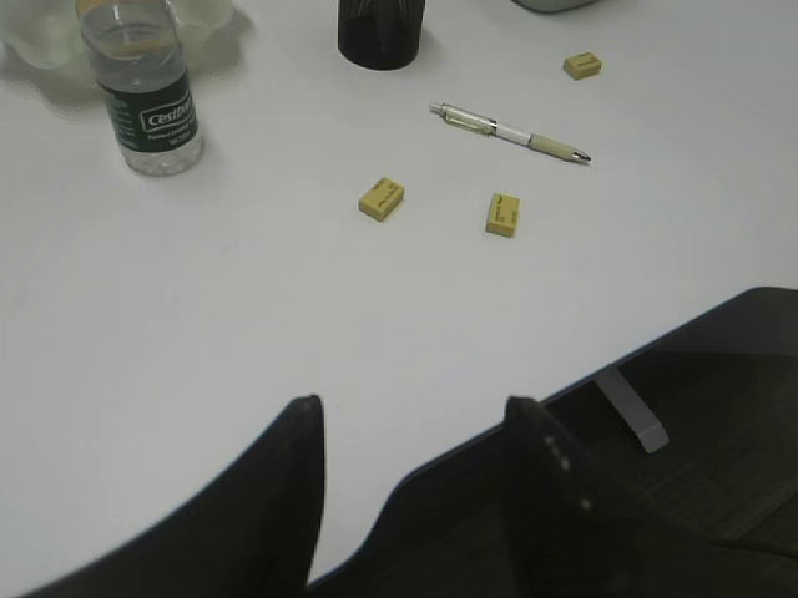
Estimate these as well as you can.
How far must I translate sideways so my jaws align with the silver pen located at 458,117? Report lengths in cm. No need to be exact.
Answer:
The lateral offset of the silver pen located at 458,117 from the gripper fingertips is 5 cm right.
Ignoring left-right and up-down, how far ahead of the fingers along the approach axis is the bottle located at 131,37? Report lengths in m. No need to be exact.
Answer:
Measured along the approach axis, the fingertips are short of the bottle located at 131,37 by 0.30 m.
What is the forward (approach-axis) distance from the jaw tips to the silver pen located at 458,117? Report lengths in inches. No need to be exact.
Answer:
To be level with the silver pen located at 458,117, the gripper must still advance 18 in.
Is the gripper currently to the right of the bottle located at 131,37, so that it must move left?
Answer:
yes
